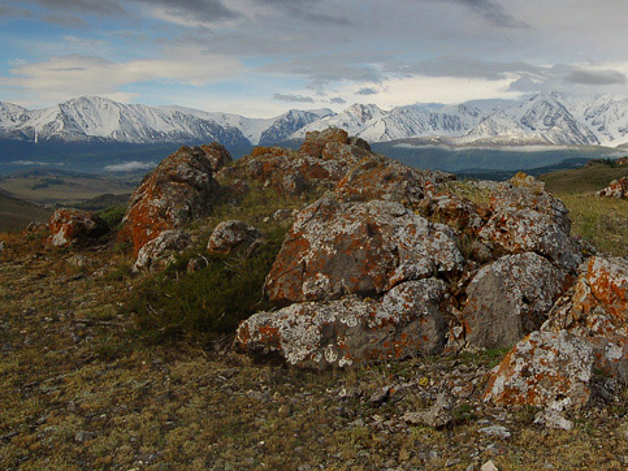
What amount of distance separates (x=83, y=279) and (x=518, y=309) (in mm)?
12180

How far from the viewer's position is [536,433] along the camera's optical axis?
7865 millimetres

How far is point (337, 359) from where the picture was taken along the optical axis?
1119cm

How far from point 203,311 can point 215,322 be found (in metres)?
0.37

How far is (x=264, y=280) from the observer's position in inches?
551

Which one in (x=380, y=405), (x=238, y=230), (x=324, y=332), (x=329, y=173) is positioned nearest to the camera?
(x=380, y=405)

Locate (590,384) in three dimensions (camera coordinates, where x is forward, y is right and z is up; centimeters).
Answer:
(838, 455, -244)

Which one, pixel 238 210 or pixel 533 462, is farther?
pixel 238 210

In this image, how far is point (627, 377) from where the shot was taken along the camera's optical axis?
8.62 m

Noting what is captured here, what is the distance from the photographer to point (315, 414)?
9.54 meters

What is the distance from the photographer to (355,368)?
11.0m

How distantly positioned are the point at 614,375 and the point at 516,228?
527 cm

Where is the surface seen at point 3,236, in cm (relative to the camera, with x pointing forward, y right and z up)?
(2136, -1034, 12)

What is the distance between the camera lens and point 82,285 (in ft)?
54.2

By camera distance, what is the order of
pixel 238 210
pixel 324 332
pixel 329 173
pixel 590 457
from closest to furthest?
1. pixel 590 457
2. pixel 324 332
3. pixel 238 210
4. pixel 329 173

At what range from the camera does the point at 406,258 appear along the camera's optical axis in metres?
12.5

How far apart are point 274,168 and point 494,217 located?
12.9 m

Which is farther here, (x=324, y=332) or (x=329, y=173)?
(x=329, y=173)

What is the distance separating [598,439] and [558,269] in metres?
5.46

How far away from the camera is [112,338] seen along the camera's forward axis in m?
13.0

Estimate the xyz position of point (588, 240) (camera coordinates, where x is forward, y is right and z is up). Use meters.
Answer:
(17.21, 9.46, -0.21)

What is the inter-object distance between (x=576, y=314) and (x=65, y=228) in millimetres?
16666

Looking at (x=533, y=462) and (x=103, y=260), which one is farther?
(x=103, y=260)
